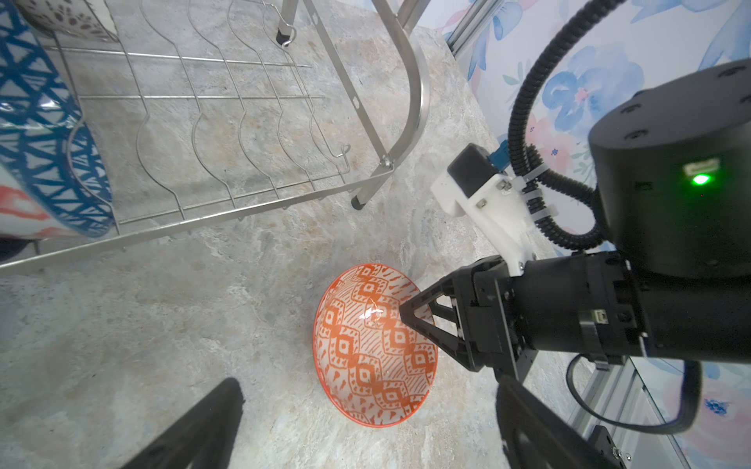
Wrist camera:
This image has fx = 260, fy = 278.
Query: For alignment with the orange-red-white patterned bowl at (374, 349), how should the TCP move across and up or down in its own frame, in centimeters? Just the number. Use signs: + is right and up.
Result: (0.6, -11.0)
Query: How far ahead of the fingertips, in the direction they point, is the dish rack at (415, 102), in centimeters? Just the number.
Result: 17.1
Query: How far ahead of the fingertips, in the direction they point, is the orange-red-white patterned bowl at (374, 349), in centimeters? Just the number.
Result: 11.8
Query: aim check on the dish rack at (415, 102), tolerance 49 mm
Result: no
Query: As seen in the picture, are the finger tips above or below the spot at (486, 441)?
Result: above
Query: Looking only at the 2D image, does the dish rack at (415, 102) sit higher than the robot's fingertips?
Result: yes
